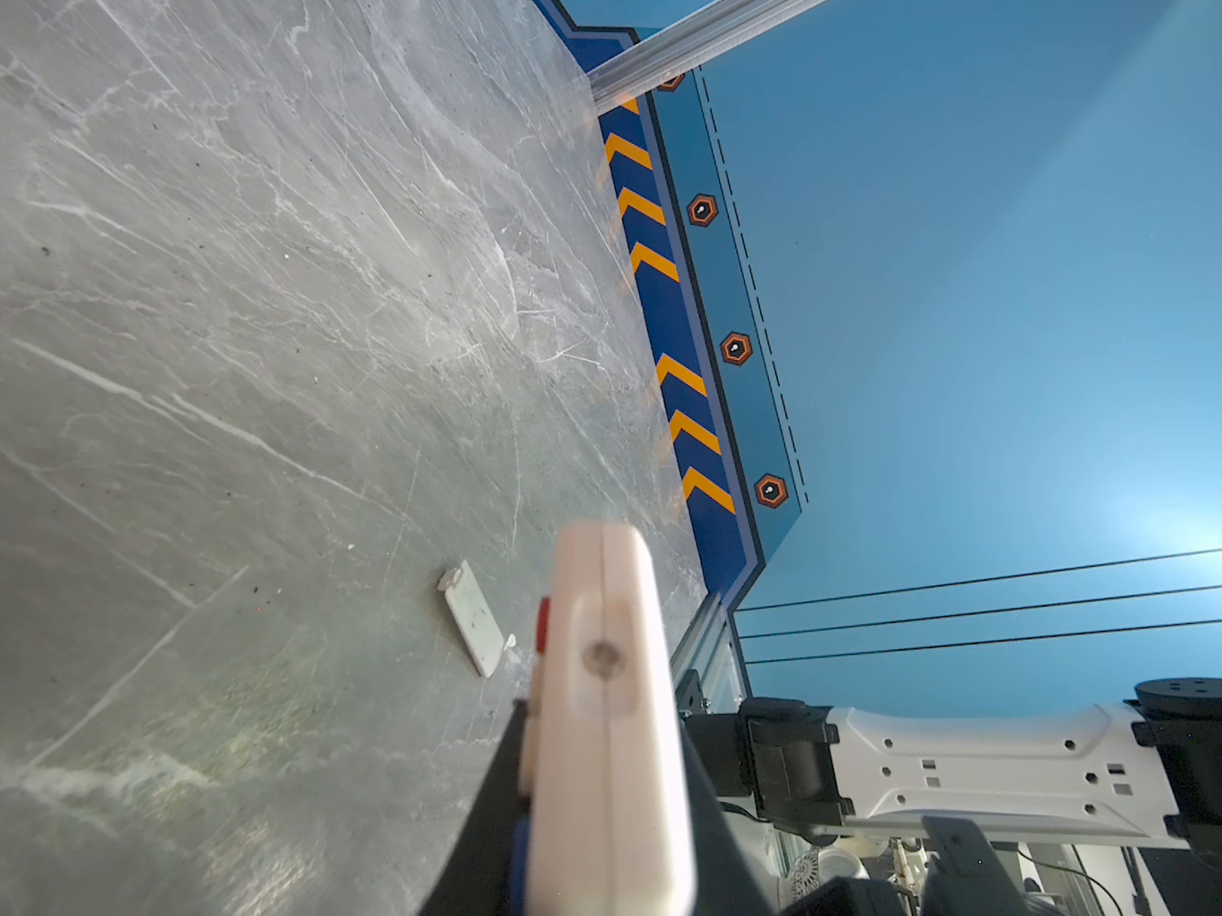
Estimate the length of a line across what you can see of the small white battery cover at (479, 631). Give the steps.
Real size ≈ 6.2 cm
Edges: (448, 568), (496, 666)
Size in the image = √((496 − 448)² + (666 − 568)²) = 109 px
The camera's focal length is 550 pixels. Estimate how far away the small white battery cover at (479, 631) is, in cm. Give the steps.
Depth = focal length × real size ÷ size in the image = 550 × 6.2 ÷ 109 = 31.3 cm
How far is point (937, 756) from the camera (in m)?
0.39
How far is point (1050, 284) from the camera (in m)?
0.65
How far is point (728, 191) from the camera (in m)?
0.79
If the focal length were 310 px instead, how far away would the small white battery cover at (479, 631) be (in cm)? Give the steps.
Depth = focal length × real size ÷ size in the image = 310 × 6.2 ÷ 109 = 17.6 cm
